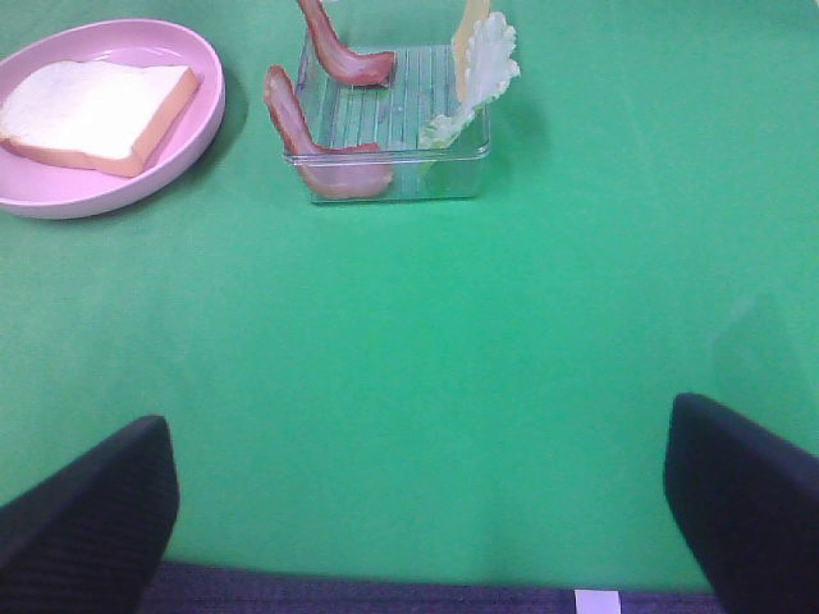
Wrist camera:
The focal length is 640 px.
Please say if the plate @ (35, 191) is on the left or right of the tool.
Left
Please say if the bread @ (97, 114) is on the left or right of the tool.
Left
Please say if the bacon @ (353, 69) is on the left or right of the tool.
Left
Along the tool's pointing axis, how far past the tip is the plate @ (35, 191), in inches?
Roughly 14.1 inches
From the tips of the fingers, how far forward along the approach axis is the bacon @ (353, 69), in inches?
Roughly 17.0 inches
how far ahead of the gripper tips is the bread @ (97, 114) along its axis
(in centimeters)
Roughly 38.9 centimeters
